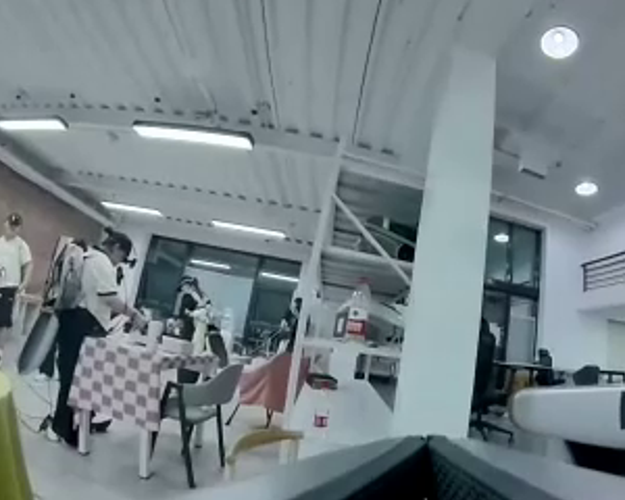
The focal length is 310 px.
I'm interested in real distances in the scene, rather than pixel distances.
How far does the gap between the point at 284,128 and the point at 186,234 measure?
303.7 centimetres

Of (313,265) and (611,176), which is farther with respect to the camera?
(611,176)

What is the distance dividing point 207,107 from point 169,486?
2729 millimetres

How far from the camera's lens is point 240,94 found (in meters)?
2.753

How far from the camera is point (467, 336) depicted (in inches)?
40.73

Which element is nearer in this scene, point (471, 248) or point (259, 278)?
point (471, 248)

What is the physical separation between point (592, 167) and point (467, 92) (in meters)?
5.646

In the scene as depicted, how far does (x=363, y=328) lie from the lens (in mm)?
1367

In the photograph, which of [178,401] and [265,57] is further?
[265,57]

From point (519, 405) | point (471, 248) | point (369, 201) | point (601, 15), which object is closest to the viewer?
point (519, 405)

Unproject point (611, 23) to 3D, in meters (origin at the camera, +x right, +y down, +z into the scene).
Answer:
(3.212, -2.927, 2.173)

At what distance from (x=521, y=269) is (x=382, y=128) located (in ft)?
17.375

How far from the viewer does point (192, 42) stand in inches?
88.98

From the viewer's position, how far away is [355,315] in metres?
1.388

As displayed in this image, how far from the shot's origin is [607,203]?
516.3 centimetres

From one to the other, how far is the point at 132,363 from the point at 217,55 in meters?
2.217

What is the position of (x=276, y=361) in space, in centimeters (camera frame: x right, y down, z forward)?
(-37.8, 104.1, 294.2)

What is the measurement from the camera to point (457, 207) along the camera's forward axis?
1.182 m

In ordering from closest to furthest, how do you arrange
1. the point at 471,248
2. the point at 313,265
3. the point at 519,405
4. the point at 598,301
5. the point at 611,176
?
the point at 519,405, the point at 471,248, the point at 313,265, the point at 611,176, the point at 598,301

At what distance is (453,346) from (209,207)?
187.90 inches

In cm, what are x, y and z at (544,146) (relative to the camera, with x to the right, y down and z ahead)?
(406.9, -205.2, 453.8)

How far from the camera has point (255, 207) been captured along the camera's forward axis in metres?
5.187

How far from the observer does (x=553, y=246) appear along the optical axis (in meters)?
5.765
